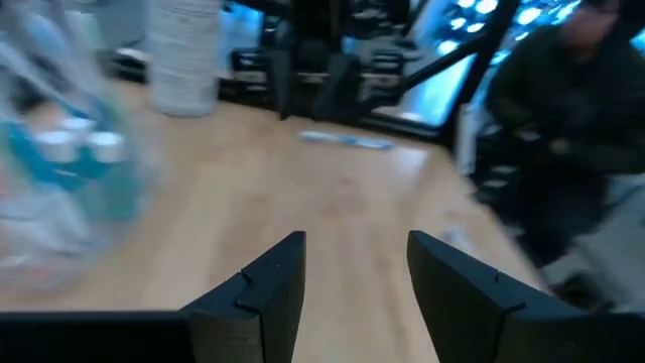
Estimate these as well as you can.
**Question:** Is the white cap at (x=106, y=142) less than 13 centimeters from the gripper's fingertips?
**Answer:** No.

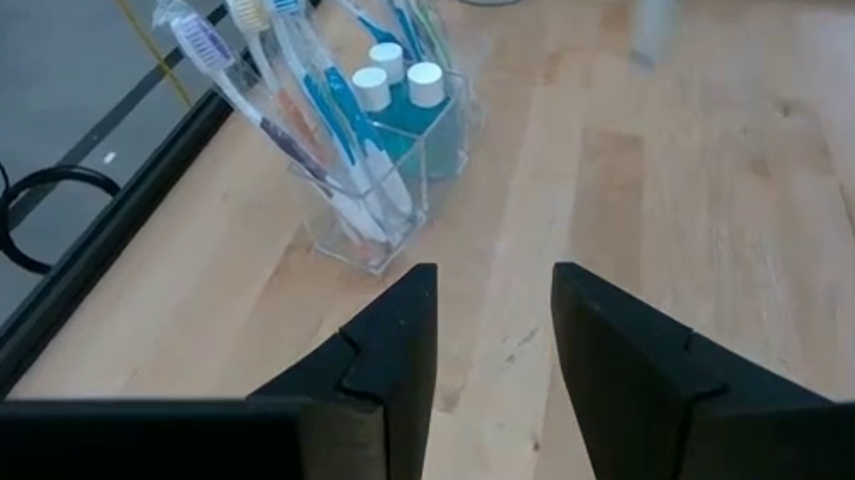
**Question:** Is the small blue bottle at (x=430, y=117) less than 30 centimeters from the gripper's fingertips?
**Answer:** Yes.

